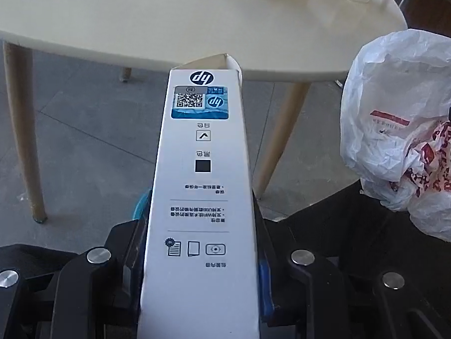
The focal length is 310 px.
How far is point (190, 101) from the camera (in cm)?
12.1
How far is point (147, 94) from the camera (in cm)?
116.4
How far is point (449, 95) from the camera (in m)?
0.14
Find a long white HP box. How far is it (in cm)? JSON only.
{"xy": [199, 297], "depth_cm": 6.9}
